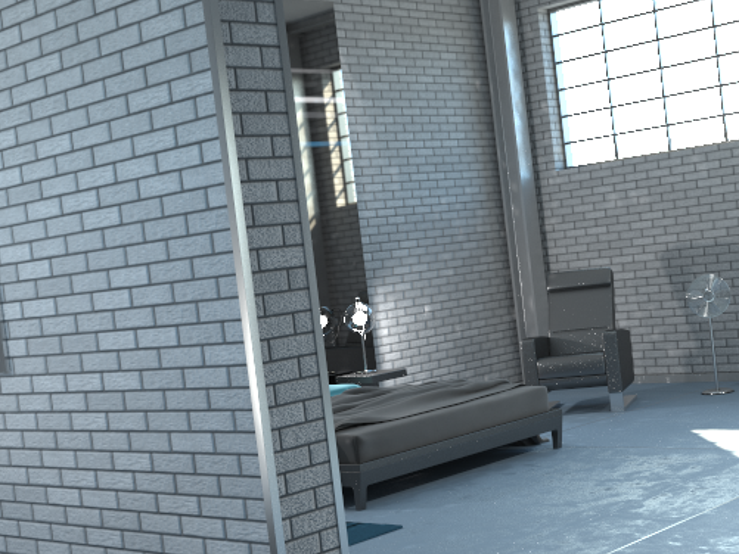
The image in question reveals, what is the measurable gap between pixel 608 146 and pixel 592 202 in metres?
0.54

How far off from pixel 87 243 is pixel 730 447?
15.2 ft

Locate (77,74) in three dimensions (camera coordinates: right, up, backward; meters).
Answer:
(-1.02, 0.71, -4.61)

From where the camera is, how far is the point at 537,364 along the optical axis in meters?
10.1

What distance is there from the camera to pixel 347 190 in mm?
10640

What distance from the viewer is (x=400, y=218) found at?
11.3 meters

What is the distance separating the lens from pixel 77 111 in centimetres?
463

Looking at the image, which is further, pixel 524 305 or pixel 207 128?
pixel 524 305

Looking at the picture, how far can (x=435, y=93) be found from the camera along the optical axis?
1175 cm

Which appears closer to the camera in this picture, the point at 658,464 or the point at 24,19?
the point at 24,19

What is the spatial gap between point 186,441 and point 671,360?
7774mm

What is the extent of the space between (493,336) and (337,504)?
310 inches

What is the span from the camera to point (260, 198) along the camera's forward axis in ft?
13.7

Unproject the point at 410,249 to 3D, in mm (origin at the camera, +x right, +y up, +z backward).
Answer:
(359, 234, -11351)

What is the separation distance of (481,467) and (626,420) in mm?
1751

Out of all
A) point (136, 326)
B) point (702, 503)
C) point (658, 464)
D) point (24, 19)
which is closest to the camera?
point (136, 326)

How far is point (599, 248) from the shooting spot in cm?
1185

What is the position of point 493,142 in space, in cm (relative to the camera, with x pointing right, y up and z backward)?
(116, 126, -1229)

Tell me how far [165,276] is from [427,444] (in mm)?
3575

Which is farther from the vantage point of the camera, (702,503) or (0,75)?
(702,503)

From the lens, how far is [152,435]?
4508 mm

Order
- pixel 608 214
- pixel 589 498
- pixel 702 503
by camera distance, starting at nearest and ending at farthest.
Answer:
pixel 702 503
pixel 589 498
pixel 608 214

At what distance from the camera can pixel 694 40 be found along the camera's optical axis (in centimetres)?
1124
